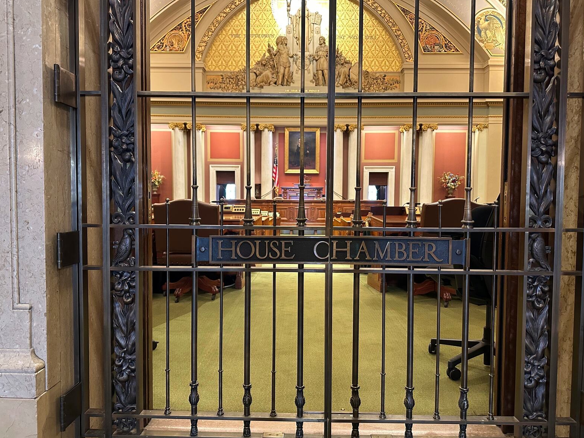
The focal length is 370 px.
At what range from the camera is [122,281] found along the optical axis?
1853 mm

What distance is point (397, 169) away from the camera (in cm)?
1319

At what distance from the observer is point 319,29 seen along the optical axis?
39.7 feet

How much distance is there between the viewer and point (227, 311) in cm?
418

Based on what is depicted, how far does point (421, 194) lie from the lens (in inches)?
490

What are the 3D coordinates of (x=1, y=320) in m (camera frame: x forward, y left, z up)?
(1.60, 1.28, -0.45)

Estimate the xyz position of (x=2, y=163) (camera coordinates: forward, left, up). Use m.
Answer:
(1.59, 1.26, 0.24)

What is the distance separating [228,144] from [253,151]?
926 mm

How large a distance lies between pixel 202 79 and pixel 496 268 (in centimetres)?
1219

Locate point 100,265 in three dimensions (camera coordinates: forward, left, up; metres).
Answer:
(1.87, 0.98, -0.24)

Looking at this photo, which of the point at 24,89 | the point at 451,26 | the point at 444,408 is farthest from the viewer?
the point at 451,26

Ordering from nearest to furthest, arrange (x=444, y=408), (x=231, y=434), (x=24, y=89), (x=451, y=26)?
(x=24, y=89), (x=231, y=434), (x=444, y=408), (x=451, y=26)

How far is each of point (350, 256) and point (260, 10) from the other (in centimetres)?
1223

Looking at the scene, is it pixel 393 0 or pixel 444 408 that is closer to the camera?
pixel 444 408

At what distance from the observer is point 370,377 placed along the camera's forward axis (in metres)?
2.66

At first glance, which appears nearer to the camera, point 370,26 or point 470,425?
point 470,425

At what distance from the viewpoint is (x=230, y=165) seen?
13237 millimetres

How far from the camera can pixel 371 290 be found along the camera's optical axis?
5.26 meters

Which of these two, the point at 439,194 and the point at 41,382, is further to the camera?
the point at 439,194

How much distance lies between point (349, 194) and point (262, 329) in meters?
10.0

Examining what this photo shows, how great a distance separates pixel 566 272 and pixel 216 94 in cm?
190

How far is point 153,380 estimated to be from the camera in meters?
2.63

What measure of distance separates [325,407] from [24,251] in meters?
1.57
